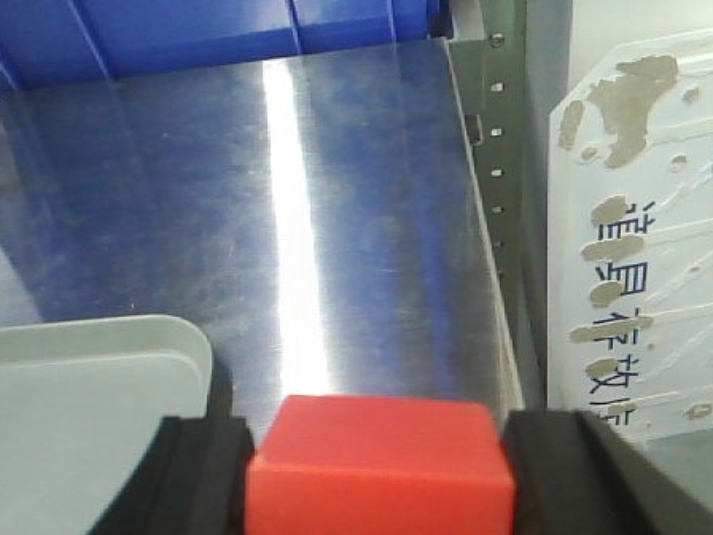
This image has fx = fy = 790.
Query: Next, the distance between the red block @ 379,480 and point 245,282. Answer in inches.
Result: About 11.8 in
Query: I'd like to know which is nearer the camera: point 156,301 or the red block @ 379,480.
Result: The red block @ 379,480
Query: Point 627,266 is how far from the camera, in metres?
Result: About 0.930 m
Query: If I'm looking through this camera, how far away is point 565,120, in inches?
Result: About 31.2 in
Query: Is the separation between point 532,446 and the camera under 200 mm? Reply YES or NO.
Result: YES
